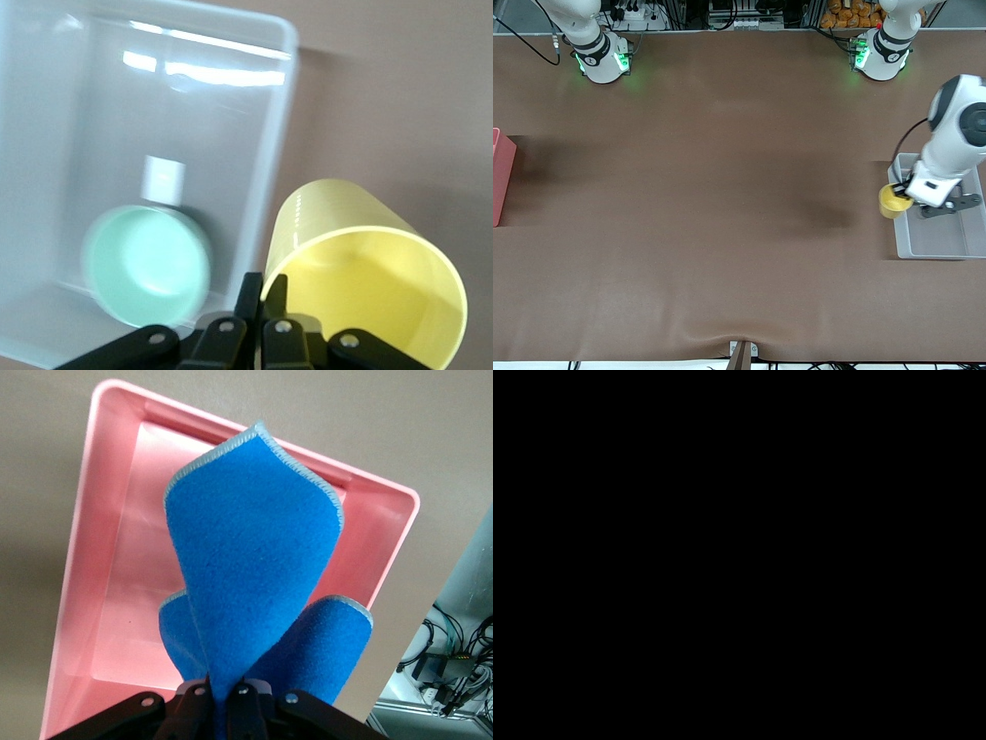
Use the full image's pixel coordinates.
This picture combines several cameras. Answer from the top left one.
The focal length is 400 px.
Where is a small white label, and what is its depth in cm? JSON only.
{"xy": [163, 179], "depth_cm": 41.0}
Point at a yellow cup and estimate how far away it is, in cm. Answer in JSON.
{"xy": [369, 280], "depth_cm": 21.1}
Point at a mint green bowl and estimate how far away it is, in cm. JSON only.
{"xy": [148, 264], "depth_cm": 41.9}
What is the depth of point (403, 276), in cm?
19.3
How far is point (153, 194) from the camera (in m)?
0.413
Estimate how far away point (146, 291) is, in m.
0.416
